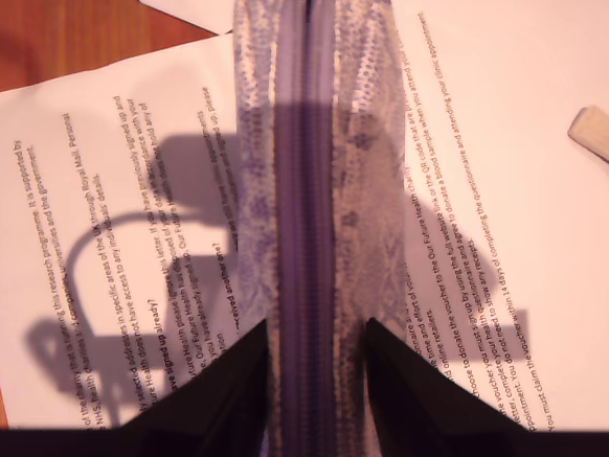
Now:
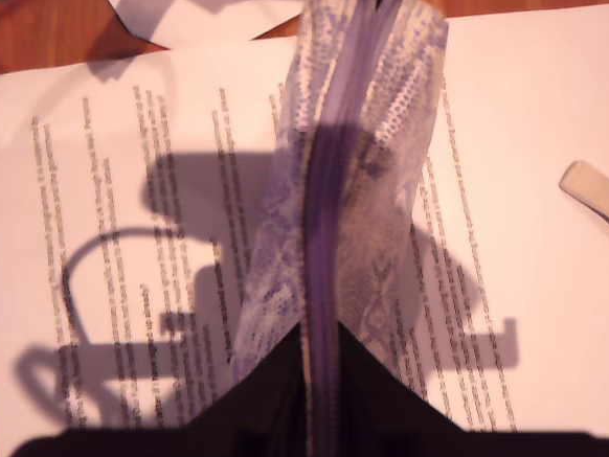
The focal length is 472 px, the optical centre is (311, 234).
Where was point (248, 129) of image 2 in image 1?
hidden
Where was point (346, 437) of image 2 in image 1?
on the gripper
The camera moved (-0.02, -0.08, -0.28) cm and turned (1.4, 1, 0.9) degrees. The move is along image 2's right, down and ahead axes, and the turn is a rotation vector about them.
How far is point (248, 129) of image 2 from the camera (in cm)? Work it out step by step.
In image 1: hidden, so can't triangulate
Depth ≈ 20.2 cm
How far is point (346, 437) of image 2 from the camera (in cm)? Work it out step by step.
In image 1: it moves with the camera, so can't triangulate
Depth ≈ 9.8 cm
